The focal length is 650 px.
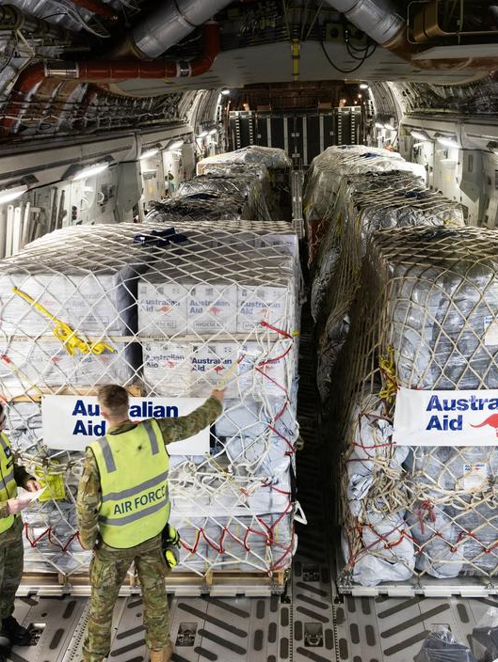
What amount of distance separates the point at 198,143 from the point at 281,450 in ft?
60.7

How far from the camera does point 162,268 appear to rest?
4452 millimetres

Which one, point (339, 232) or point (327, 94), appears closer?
point (339, 232)

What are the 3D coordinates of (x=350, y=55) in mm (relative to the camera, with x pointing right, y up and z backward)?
(1672, 4537, -10703)

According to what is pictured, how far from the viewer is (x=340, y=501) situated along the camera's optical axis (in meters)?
4.91

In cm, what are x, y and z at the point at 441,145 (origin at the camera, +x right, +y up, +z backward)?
(452, 437, -1536)

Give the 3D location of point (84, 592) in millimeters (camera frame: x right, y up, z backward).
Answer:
(-1159, -1841, -4589)

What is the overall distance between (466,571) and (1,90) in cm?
695

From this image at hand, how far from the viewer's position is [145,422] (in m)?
3.66

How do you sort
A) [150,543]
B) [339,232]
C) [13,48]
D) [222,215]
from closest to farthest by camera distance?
1. [150,543]
2. [13,48]
3. [222,215]
4. [339,232]

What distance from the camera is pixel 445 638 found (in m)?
3.15

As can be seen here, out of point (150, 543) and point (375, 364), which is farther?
point (375, 364)

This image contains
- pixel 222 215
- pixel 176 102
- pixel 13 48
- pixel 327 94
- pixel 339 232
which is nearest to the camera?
pixel 13 48

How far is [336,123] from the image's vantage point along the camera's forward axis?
22.7 m

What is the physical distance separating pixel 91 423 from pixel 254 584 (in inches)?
63.2

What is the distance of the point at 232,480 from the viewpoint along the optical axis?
4.32 m

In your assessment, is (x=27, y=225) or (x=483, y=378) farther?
(x=27, y=225)

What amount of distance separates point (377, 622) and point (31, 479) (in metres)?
2.44

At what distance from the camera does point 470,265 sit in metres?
4.28

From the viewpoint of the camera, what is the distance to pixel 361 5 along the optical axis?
7.63 m

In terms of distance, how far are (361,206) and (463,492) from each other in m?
4.49

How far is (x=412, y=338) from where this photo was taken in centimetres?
421

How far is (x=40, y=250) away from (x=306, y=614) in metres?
3.25
